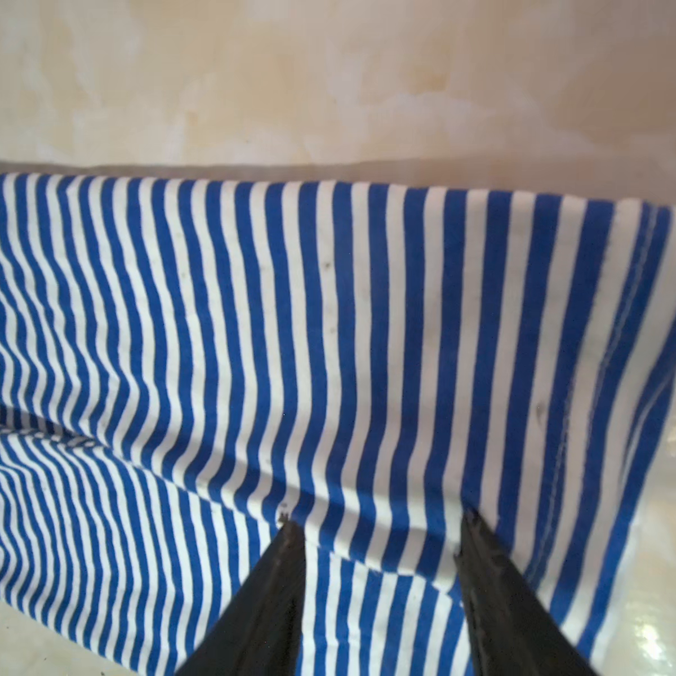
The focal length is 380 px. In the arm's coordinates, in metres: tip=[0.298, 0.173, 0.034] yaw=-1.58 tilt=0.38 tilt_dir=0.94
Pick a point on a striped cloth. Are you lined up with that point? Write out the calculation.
Striped cloth: at (323, 321)
Going straight down, the gripper lands at: (404, 502)
Error right in the image ~ -0.024 m
Error up in the image ~ 0.048 m
Image right, in the arm's axes = (cos(yaw), sin(yaw)) = (cos(-1.58), sin(-1.58)) = (-0.009, -1.000)
Image up, in the arm's axes = (-sin(yaw), cos(yaw)) = (1.000, -0.009)
Move = error right * image right + error up * image up = -0.024 * (-0.009, -1.000) + 0.048 * (1.000, -0.009) = (0.048, 0.024) m
Target = tip + move = (0.298, 0.173) + (0.048, 0.024) = (0.346, 0.197) m
Distance to move = sqrt(0.048**2 + 0.024**2) = 0.054 m
Lined up (within 0.02 m)? 0.054 >= 0.02, so no
